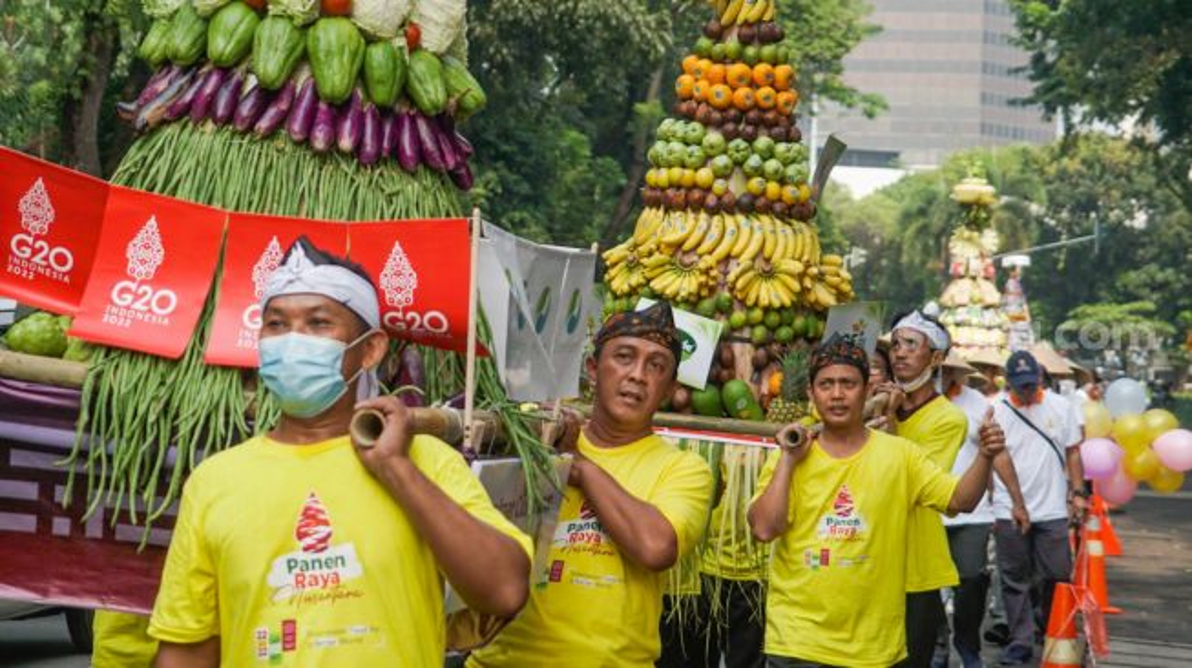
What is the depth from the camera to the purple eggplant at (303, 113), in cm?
576.6
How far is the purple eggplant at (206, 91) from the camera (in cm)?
580.1
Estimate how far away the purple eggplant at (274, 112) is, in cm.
576.2
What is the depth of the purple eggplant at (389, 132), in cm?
584.4
